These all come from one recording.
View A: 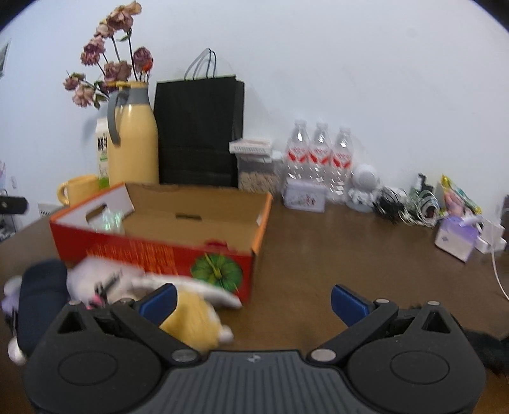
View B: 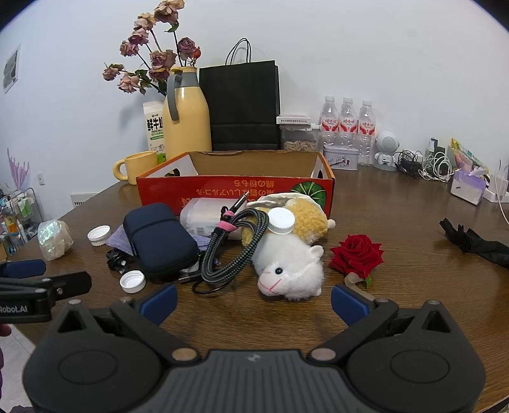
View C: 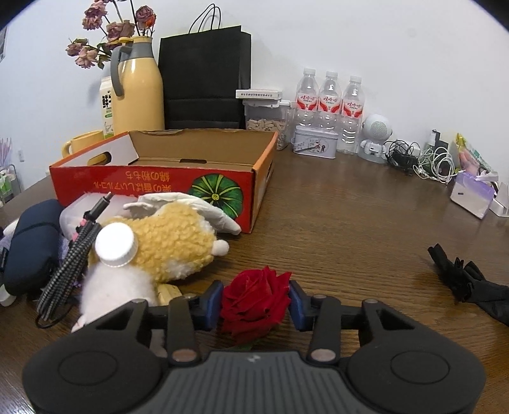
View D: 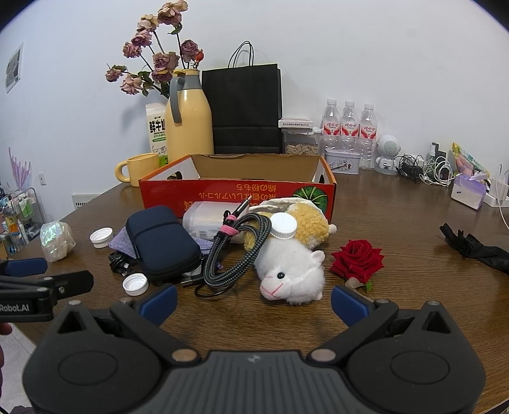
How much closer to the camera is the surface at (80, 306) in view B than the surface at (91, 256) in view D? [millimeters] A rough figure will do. 224 mm.
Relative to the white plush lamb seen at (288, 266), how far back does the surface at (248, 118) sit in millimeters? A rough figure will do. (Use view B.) 456 mm.
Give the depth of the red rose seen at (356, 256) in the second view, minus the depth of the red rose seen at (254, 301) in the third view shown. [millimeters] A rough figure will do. 106 mm.
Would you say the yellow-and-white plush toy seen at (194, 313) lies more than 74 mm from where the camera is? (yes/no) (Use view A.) Yes.
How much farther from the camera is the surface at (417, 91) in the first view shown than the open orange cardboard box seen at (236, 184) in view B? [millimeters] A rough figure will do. 159 mm.
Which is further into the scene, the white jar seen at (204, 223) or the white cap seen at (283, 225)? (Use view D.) The white jar.
